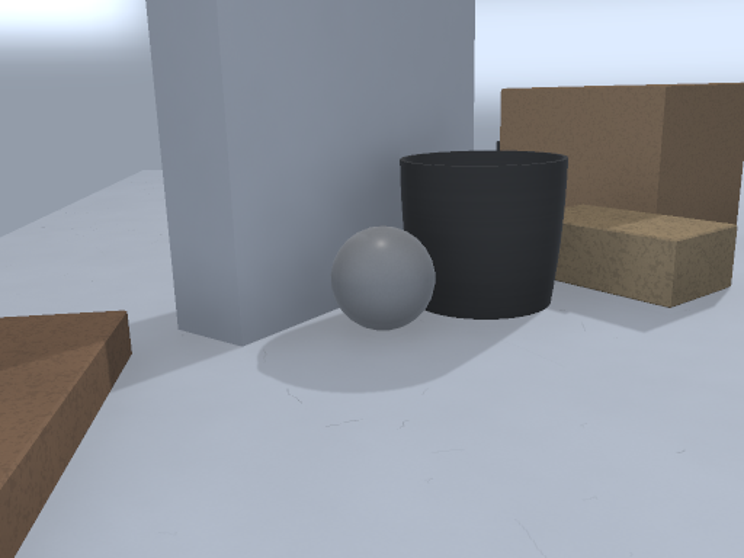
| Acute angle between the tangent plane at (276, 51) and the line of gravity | 0 degrees |
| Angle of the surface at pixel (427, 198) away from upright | 2 degrees |
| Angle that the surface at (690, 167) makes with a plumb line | 0 degrees |
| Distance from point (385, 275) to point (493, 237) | 5 cm |
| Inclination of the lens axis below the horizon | 15 degrees |
